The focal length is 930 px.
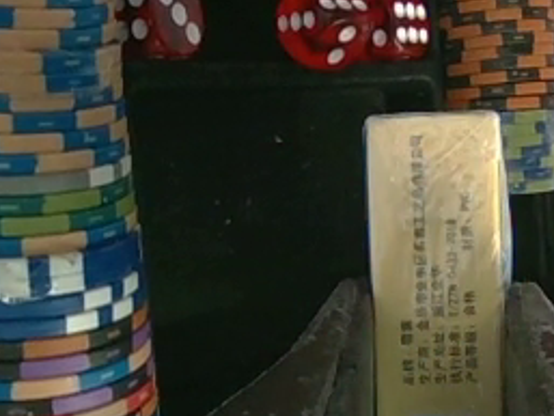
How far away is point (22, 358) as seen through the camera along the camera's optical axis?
0.163 meters

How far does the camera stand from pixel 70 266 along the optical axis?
0.540 ft

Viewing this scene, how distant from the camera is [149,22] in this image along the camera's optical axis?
0.198m

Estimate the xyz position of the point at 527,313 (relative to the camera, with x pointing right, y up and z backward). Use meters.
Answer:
(0.034, -0.014, -0.122)

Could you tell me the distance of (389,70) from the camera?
0.816 feet

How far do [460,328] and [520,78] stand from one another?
13.5 centimetres

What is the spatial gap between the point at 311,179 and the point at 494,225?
0.403 ft

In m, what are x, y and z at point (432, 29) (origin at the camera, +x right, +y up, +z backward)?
(0.044, 0.050, -0.255)

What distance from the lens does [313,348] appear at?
114 millimetres

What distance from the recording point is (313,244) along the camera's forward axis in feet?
0.823

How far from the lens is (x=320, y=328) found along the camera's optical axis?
0.121 metres

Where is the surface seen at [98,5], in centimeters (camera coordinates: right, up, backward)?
(-3.1, 3.6, -17.2)

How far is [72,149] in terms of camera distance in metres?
0.165

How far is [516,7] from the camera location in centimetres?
24.8

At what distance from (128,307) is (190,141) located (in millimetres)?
62

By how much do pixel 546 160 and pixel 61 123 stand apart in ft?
0.470
